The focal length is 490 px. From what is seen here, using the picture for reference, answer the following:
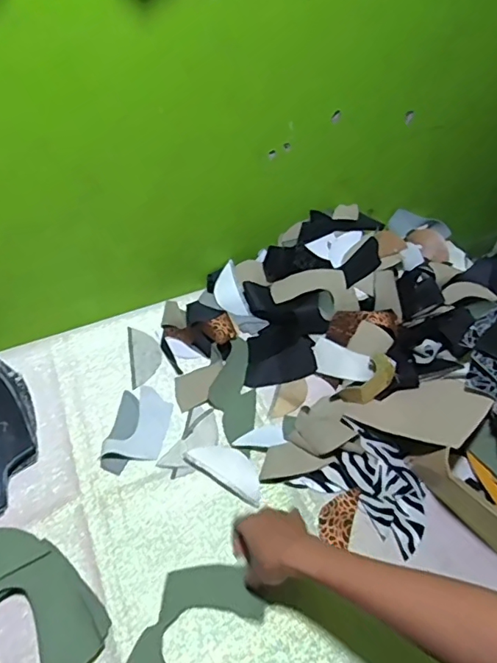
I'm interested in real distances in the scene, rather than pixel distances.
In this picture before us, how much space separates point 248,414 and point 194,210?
32.3 centimetres

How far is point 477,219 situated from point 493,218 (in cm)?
4.1

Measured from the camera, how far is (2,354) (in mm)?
796

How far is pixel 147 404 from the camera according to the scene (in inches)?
30.38

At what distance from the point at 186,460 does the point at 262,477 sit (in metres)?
0.105

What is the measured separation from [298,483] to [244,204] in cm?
42.3

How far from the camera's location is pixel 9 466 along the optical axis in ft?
2.255

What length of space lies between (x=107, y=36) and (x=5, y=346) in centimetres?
52.3

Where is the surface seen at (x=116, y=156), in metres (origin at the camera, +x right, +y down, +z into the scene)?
(-0.184, -0.245, 0.641)

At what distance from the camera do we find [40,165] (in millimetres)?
599

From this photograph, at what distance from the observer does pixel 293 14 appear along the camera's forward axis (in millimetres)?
567

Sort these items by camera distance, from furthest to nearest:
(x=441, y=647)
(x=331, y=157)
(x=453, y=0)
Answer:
(x=331, y=157), (x=453, y=0), (x=441, y=647)

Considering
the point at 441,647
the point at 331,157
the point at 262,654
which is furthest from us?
the point at 331,157

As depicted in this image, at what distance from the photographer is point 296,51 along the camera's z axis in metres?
0.621

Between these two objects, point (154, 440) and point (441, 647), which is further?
point (154, 440)

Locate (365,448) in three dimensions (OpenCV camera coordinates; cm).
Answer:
(16.1, 15.2, 74.8)

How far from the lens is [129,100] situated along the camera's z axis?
58.0 cm

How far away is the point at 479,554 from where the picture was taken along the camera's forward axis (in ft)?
2.277

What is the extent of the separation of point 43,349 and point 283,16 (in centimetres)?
62.7

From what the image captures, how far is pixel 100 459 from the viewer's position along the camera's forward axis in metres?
0.707

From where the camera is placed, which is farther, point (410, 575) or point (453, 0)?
point (453, 0)

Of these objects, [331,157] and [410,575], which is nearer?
[410,575]

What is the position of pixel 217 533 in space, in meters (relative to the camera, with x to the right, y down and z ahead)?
(-0.041, 0.240, 0.681)
